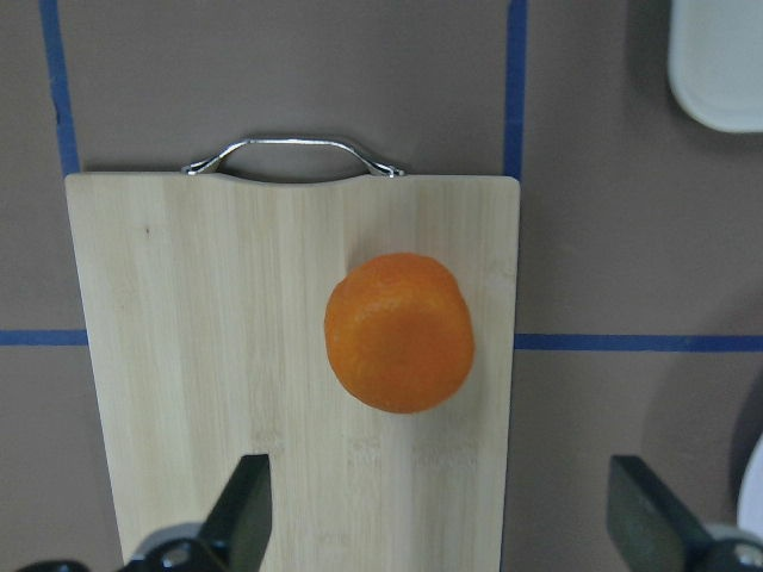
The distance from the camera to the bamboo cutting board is 12.0 inches.
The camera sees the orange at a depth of 9.3 inches.
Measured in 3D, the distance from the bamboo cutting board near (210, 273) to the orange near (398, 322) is 4.9 inches.
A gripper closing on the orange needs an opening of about 2.5 inches.
